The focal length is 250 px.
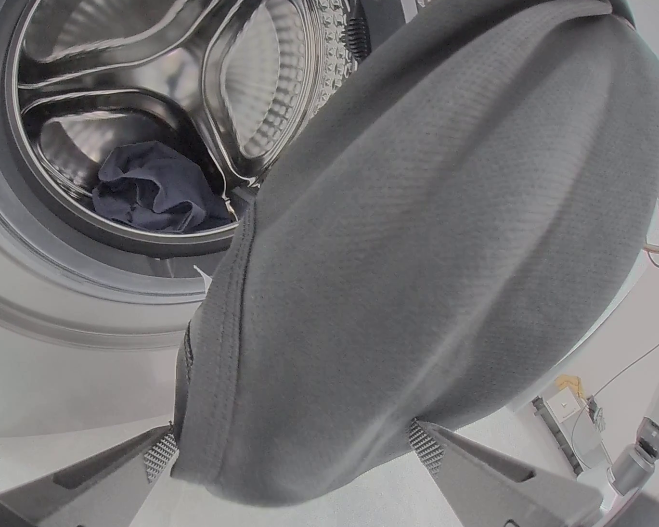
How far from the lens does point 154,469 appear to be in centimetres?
5.6

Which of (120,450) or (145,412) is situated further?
(145,412)

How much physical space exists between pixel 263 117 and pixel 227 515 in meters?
0.699

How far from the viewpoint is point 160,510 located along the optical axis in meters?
0.197

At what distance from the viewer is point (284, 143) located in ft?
1.574

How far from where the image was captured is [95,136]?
9.92 inches

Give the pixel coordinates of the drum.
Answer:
[144, 76]

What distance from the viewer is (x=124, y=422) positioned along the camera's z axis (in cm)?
26.1

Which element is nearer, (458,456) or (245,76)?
(458,456)

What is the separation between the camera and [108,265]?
0.457 ft

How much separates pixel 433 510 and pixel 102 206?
0.940 metres

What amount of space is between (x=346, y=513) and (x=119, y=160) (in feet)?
2.359

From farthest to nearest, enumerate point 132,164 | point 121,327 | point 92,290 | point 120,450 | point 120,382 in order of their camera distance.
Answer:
point 132,164
point 120,382
point 121,327
point 92,290
point 120,450

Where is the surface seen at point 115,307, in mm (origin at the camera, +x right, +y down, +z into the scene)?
(-175, 32, 158)

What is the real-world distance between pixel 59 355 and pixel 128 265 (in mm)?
113

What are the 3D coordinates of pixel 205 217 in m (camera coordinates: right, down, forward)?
(-0.154, -0.062, 0.294)

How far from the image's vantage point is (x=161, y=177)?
0.861ft

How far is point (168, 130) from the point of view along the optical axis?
32.1 cm
